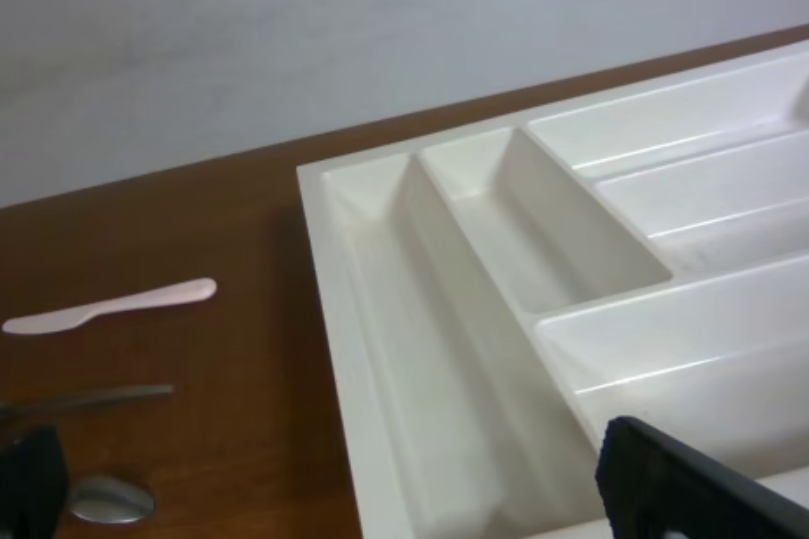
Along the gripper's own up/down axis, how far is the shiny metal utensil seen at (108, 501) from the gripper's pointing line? 6.4 inches down
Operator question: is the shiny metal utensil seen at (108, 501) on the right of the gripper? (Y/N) N
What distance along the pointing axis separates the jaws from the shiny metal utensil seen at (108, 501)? about 4.9 inches
